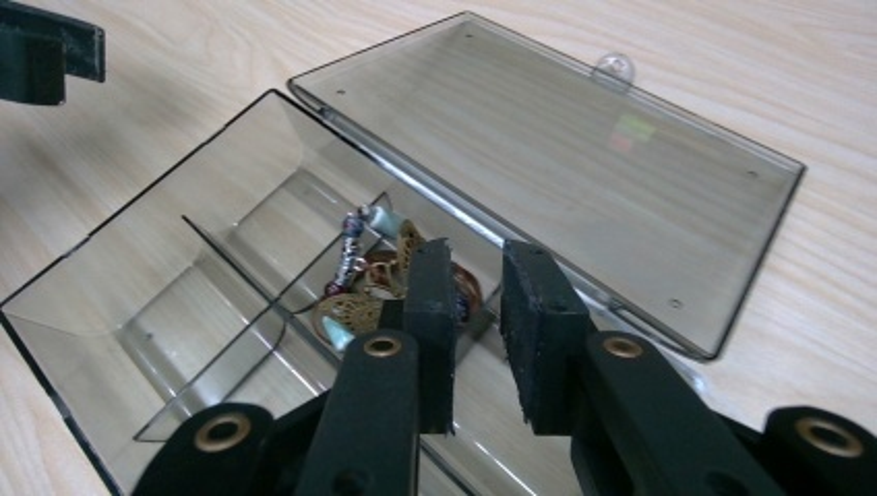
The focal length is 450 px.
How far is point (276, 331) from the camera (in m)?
0.18
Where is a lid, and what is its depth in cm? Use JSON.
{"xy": [576, 168], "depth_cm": 20.2}
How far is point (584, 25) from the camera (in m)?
0.24
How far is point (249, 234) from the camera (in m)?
0.20
